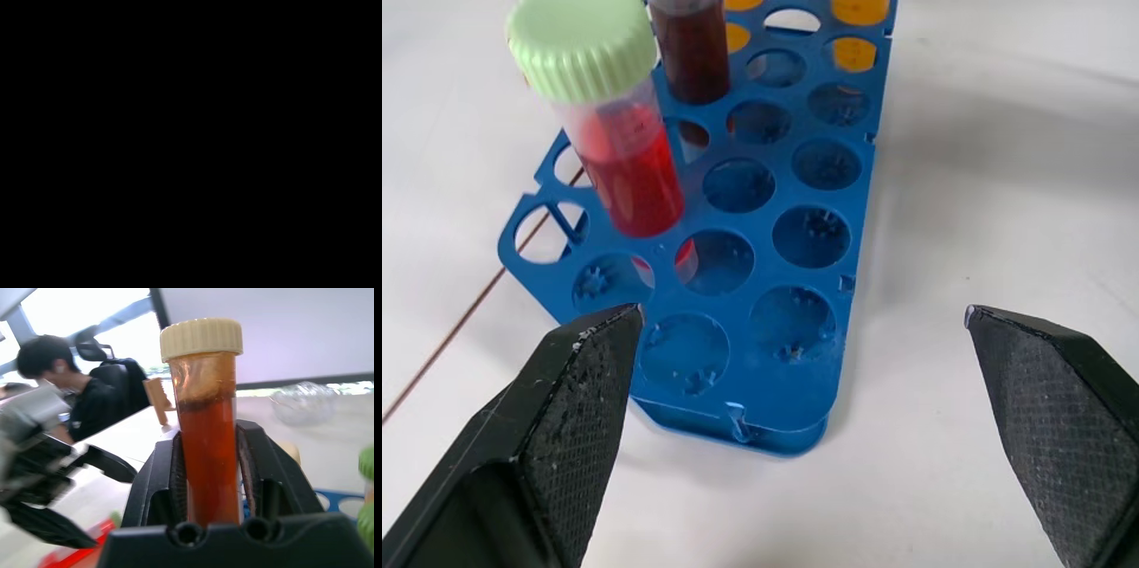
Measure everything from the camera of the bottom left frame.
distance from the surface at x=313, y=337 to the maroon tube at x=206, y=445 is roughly 63.5 centimetres
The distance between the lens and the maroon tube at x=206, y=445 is 8.9 centimetres.
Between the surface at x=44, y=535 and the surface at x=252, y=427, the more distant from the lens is the surface at x=44, y=535.
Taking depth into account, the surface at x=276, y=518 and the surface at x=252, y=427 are 4.2 centimetres apart.
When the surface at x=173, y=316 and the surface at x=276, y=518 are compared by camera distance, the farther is the surface at x=173, y=316.
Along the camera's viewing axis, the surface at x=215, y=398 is 8.4 centimetres out.
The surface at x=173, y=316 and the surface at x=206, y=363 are 83.3 centimetres apart.
